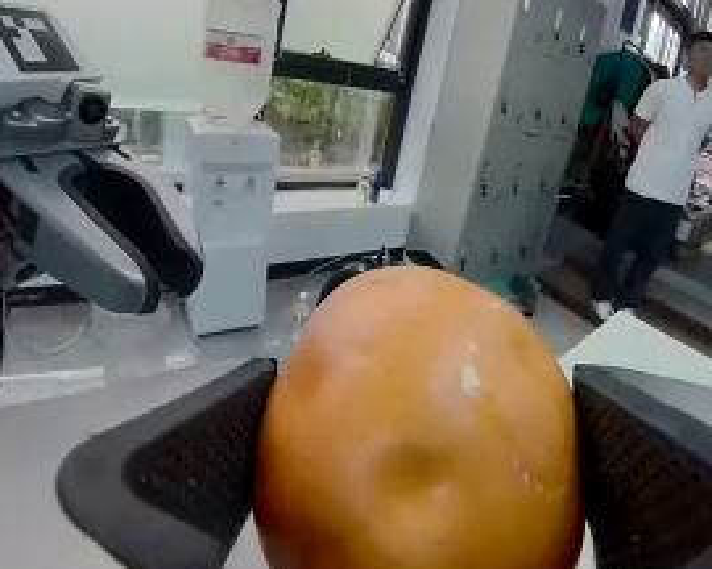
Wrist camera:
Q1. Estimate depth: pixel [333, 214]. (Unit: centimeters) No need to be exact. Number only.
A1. 223

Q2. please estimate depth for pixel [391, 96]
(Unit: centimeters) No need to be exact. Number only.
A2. 238

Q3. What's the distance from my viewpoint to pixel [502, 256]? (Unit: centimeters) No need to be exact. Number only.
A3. 251

